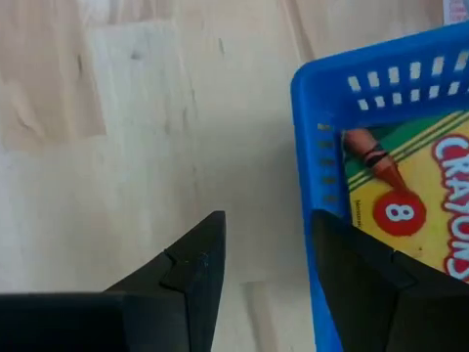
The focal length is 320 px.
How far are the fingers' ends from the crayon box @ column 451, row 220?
61 millimetres
